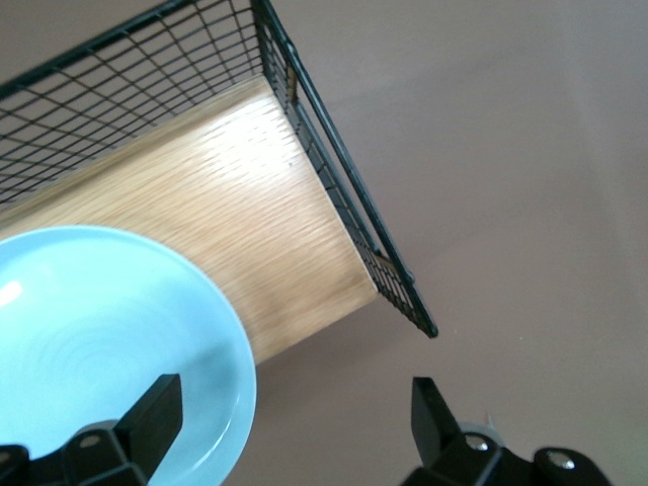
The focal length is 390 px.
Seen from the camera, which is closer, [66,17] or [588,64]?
[66,17]

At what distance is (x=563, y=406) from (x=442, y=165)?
31.4 cm

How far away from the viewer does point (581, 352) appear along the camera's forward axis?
1.460 feet

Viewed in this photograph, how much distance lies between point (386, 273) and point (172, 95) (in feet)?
0.948

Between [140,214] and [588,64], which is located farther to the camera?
[588,64]

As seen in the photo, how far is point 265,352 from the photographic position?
0.245 meters

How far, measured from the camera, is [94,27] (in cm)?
36.0

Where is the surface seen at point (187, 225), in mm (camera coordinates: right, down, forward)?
(-82, -11, 233)

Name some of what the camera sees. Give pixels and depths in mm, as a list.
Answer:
- plate (102, 334): 229 mm

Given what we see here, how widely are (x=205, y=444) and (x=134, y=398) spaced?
0.167 feet

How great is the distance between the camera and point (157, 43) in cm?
36.7

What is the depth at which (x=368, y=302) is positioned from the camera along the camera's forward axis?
24.8 cm

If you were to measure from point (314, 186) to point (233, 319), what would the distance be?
9.1 cm

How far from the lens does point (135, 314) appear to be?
0.754ft

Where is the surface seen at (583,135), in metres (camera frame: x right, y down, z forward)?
(0.276, -0.117, 0.416)

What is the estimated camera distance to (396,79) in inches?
15.41

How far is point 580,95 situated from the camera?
0.411 meters

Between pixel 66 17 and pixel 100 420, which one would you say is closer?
pixel 100 420
